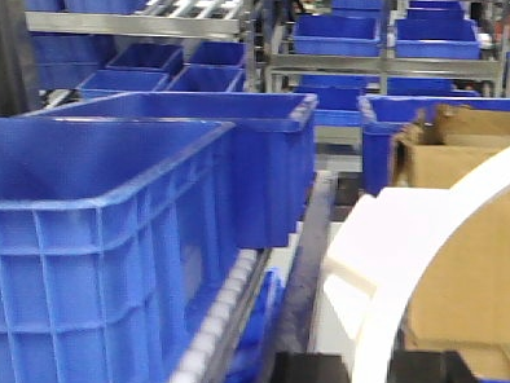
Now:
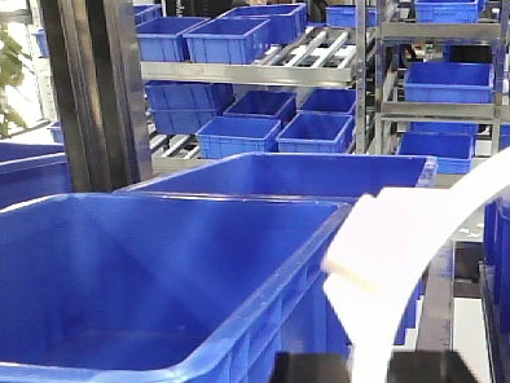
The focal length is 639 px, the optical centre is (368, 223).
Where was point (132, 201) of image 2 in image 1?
[29, 124]
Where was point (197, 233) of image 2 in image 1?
[95, 151]
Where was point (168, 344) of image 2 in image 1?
hidden
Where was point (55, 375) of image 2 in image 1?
[4, 204]
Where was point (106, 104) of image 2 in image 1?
out of view
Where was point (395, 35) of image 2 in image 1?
out of view
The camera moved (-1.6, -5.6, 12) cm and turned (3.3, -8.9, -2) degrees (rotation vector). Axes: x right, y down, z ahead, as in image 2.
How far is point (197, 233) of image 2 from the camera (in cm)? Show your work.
Match in image 1: (95, 151)
Lens distortion: small
Corrected for the turn = (95, 151) rotated by (-3.3, 8.9, 2) degrees = (209, 184)
Parallax in y = 184 - 233 = -49 px
Pixels from centre = 184 - 223 = -39 px
Depth = (focal length * move down - pixels from centre * move ahead) / parallax = (639 * (-5.6) - (-39) * 12) / (-49) = (-3578.4 - (-468)) / (-49) = -3110.4 / (-49) = 63.5 cm
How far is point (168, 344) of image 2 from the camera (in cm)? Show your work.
Match in image 1: hidden, so can't triangulate
Depth ~ 64.9 cm
